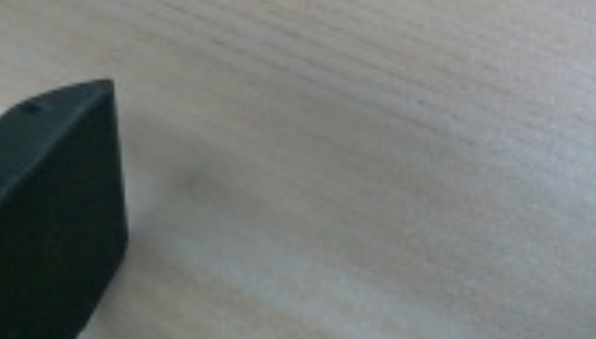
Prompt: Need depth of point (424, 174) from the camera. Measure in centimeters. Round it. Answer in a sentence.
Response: Looking through the camera, point (424, 174) is about 10 cm away.

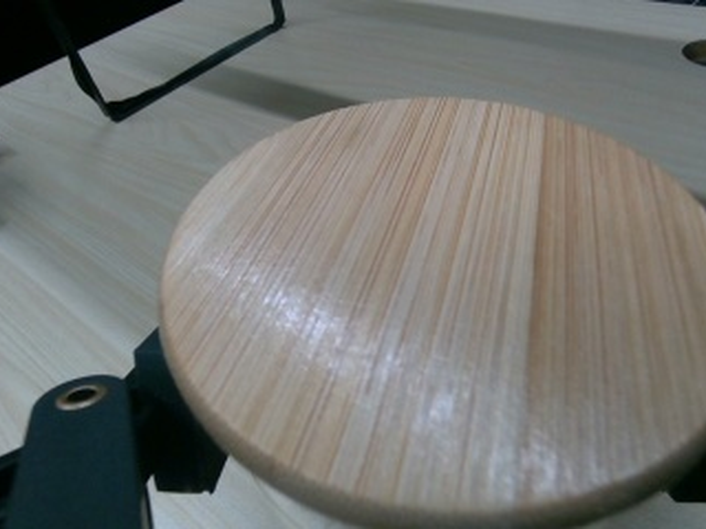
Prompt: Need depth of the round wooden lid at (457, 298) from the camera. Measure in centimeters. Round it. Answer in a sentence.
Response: Looking through the camera, the round wooden lid at (457, 298) is about 7 cm away.

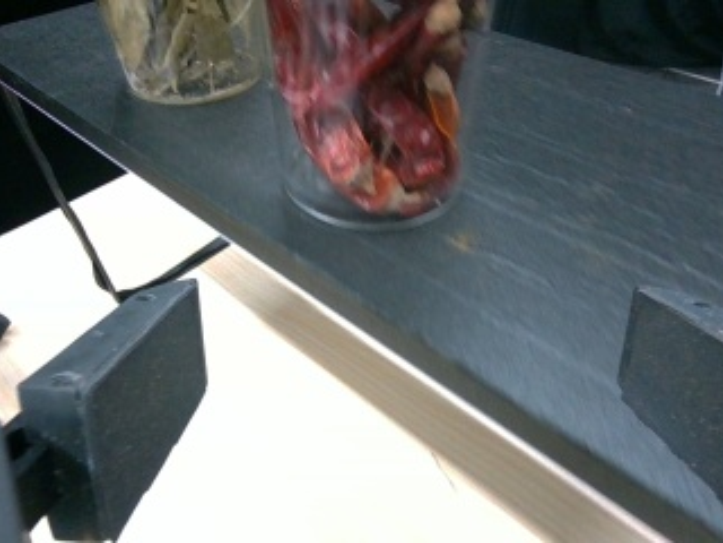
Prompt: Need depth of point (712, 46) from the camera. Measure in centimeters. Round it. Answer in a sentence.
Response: Looking through the camera, point (712, 46) is about 178 cm away.

